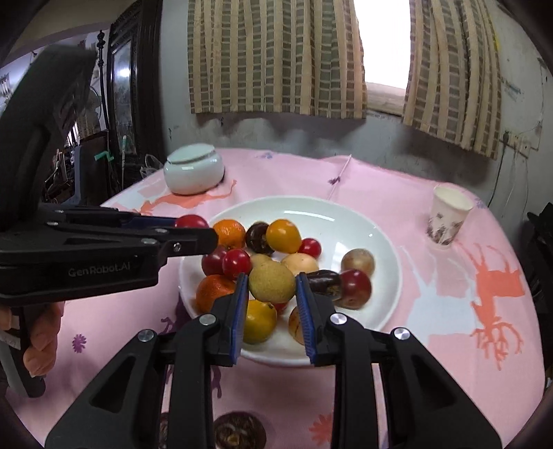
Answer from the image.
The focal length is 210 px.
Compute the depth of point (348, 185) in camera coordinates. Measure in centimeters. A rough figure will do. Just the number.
41
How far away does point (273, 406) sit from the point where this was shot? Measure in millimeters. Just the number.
129
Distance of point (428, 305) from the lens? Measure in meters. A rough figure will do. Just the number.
0.19
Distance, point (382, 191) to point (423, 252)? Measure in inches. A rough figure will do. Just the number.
7
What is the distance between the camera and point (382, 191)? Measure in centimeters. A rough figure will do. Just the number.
39
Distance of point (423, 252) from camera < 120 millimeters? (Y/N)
N
